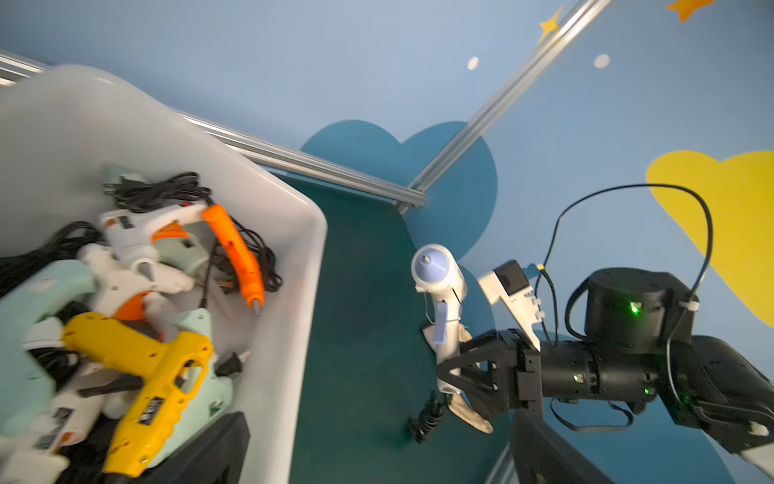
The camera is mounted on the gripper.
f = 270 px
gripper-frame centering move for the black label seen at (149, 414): 18 centimetres to the left; 11 centimetres down
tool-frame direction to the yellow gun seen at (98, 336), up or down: down
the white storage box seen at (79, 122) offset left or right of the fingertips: 33 centimetres to the left
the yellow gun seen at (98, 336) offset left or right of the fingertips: 24 centimetres to the left
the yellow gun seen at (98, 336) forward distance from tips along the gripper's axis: 11 centimetres
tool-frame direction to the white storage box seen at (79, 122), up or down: up
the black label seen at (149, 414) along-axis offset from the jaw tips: 8 centimetres
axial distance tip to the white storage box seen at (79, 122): 26 centimetres
